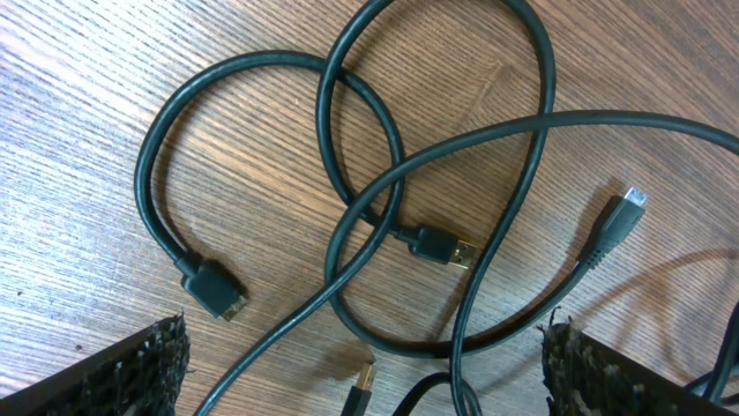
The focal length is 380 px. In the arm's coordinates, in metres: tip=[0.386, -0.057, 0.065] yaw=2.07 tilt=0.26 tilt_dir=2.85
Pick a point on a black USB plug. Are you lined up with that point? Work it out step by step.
Black USB plug: pixel (621, 213)
Where the gripper would land: (338, 244)
Error right in the image ≈ 0.138 m
Error up in the image ≈ 0.009 m
Image right, in the arm's axes = (cos(yaw), sin(yaw)) = (cos(2.07), sin(2.07)) = (-0.479, 0.878)
Image up, in the arm's axes = (-sin(yaw), cos(yaw)) = (-0.878, -0.479)
Move = error right * image right + error up * image up = 0.138 * (-0.479, 0.878) + 0.009 * (-0.878, -0.479) = (-0.074, 0.117) m
Goal = tip + move = (0.386, -0.057) + (-0.074, 0.117) = (0.312, 0.060) m
Length of the move = sqrt((-0.074)^2 + 0.117^2) = 0.138 m
Lined up (within 0.02 m)? 0.138 >= 0.02, so no
